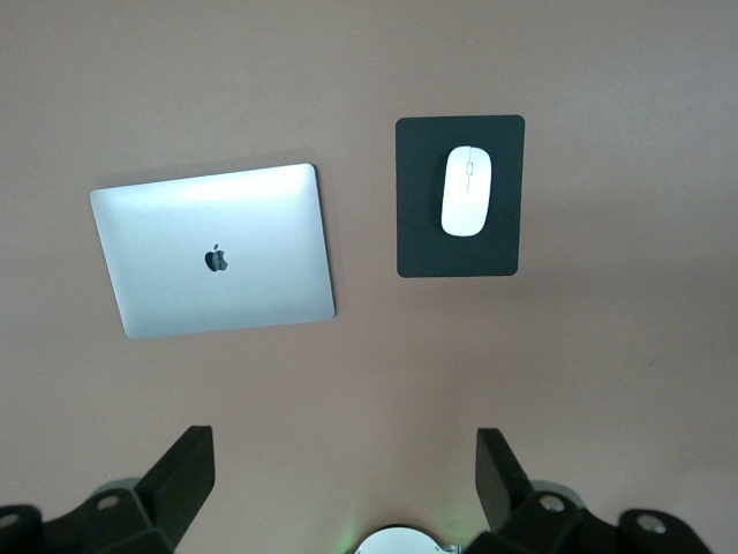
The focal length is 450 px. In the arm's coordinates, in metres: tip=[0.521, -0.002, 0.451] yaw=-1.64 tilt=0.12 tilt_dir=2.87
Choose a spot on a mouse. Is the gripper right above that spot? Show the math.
Mouse: at (467, 185)
Where the gripper would land: (372, 258)
Offset right in the image ≈ 0.121 m
Offset up in the image ≈ 0.096 m
Image right, in the arm's axes = (cos(yaw), sin(yaw)) = (cos(-1.64), sin(-1.64)) = (-0.069, -0.998)
Image up, in the arm's axes = (-sin(yaw), cos(yaw)) = (0.998, -0.069)
Move = offset right × image right + offset up × image up = 0.121 × (-0.069, -0.998) + 0.096 × (0.998, -0.069) = (0.087, -0.127) m
Goal = tip + move = (0.521, -0.002) + (0.087, -0.127) = (0.608, -0.129) m
Length of the move = √(0.087² + (-0.127)²) = 0.154 m
Lined up (within 0.02 m)? 0.154 ≥ 0.02, so no
